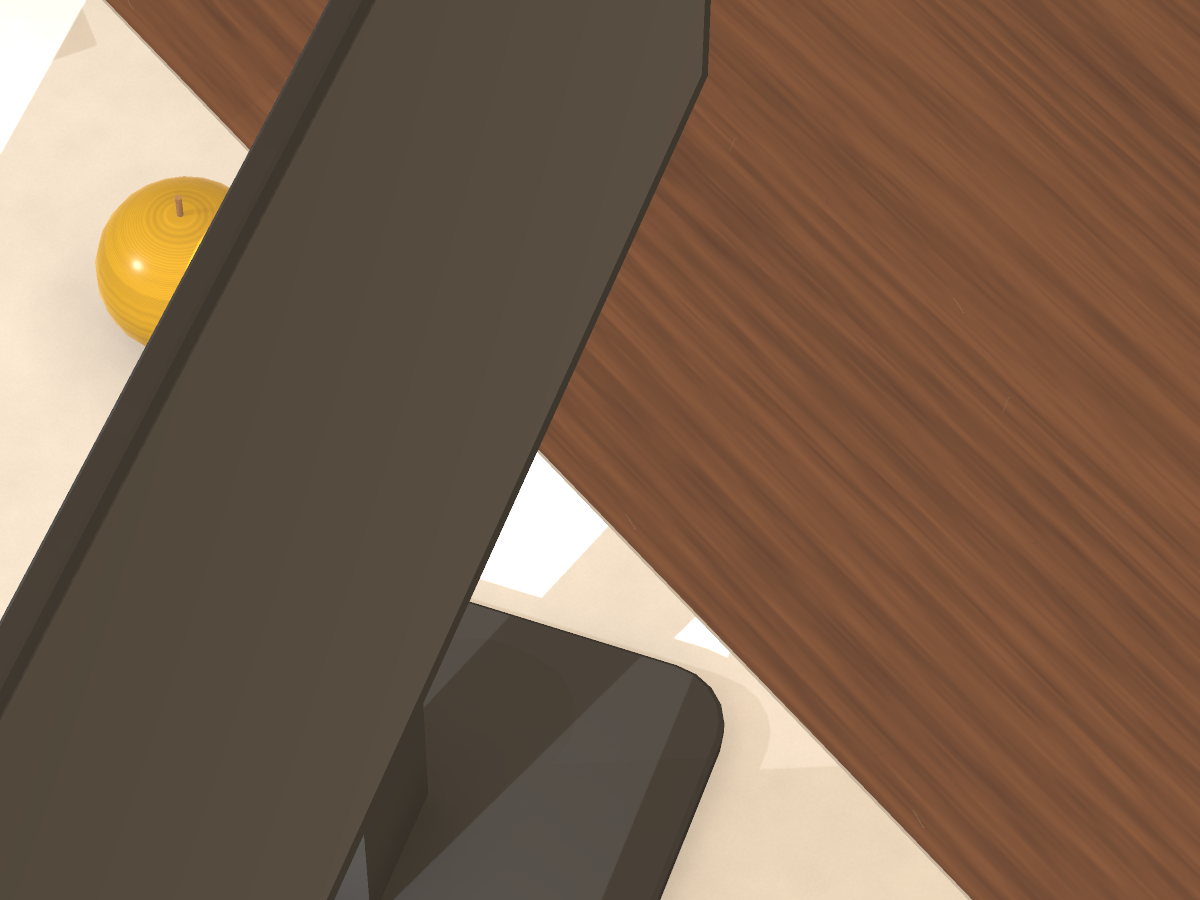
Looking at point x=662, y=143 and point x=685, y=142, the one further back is point x=685, y=142.
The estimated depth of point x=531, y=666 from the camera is 150 centimeters.
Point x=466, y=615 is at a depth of 151 centimeters.
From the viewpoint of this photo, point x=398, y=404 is 122 centimeters away.
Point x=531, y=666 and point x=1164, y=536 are 94 centimeters apart.
